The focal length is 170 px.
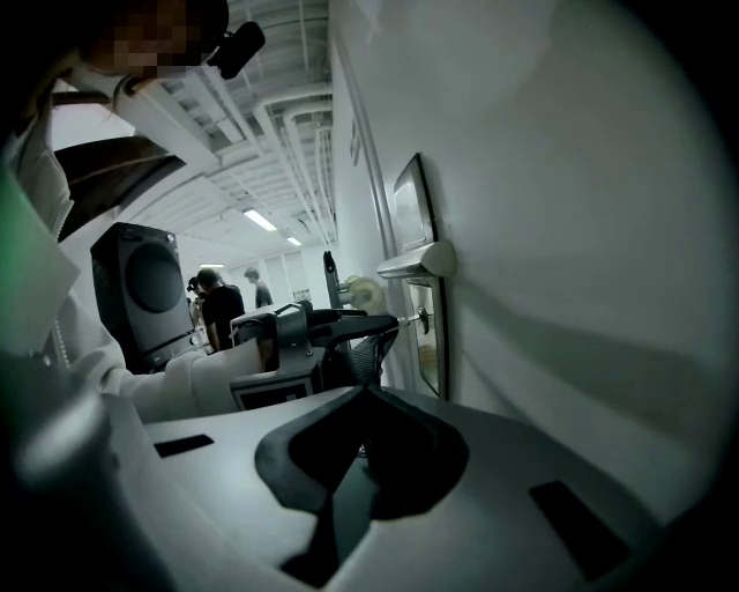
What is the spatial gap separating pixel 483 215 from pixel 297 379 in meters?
0.179

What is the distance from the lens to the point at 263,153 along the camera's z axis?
3.910 feet

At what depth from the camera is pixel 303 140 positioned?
48.45 inches

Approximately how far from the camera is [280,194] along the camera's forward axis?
2438 millimetres

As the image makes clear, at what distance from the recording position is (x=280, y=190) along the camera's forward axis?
2307 mm

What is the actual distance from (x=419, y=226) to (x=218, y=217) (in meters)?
3.521

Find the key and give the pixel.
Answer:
(410, 320)

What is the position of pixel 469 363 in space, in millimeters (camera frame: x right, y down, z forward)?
(113, 72, 171)

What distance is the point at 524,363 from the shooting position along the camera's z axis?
10.1 centimetres

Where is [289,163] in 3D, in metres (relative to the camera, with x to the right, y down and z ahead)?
(-0.792, -1.366, 1.418)

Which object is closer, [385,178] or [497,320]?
[497,320]

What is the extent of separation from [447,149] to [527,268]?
125mm

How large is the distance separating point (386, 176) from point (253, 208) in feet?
9.392

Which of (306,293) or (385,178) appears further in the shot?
(306,293)

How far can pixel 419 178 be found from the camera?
170mm

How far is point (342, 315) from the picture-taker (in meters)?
0.202

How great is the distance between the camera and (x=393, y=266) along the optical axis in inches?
5.60

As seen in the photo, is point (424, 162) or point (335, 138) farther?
point (335, 138)
